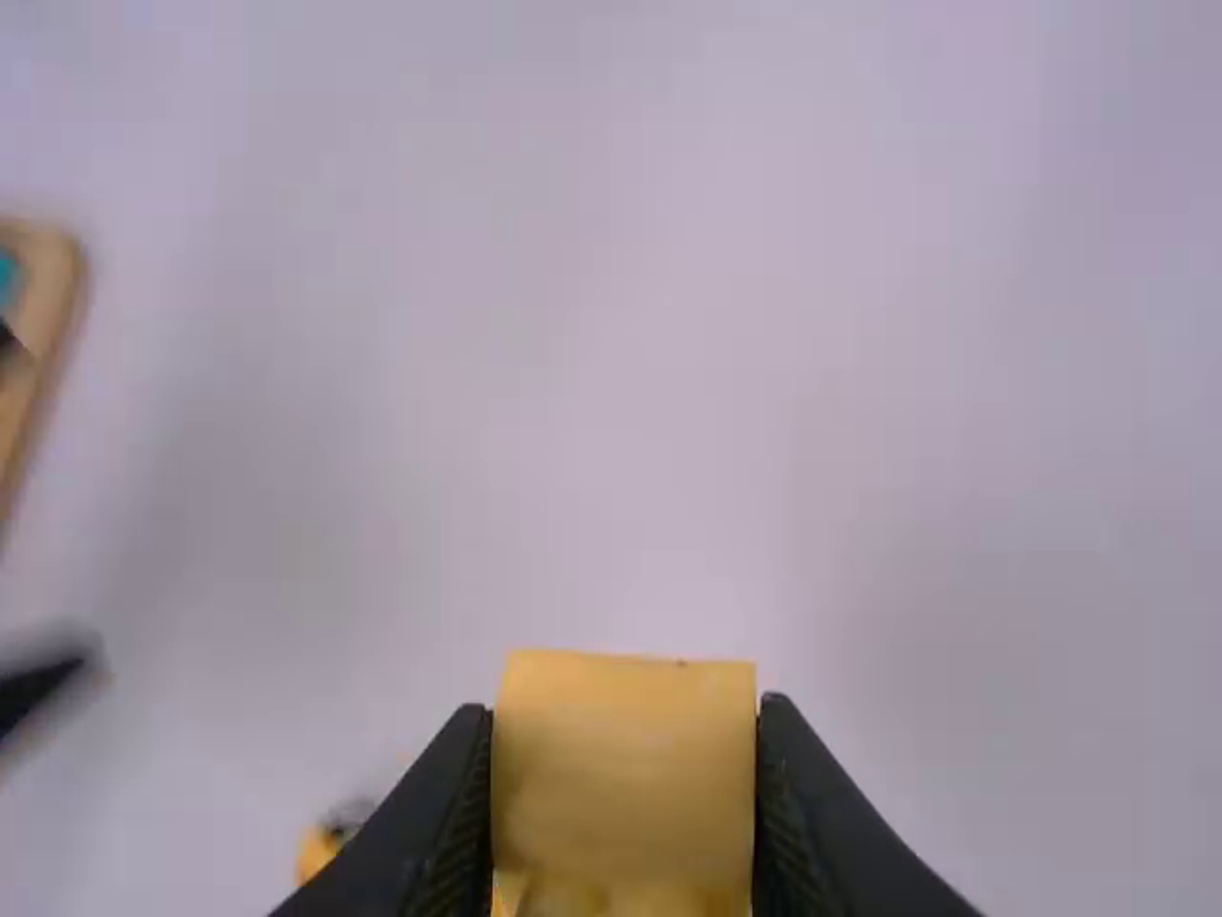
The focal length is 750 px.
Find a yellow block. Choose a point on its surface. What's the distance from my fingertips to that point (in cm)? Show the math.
Where the fingertips would meet: at (618, 742), depth ≈ 9.5 cm
Yellow block: at (621, 755), depth ≈ 8.5 cm
Ahead = object depth - fingertip depth = 8.5 - 9.5 = -1.0 cm
Right of the fingertips ≈ 0.0 cm
Down from the fingertips ≈ -0.2 cm
Distance = √(ahead² + right² + down²) = √((-1.0)² + 0.0² + (-0.2)²) = 1.0 cm
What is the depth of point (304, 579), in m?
0.336
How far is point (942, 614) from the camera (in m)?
0.228
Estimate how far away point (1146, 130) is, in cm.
23.0
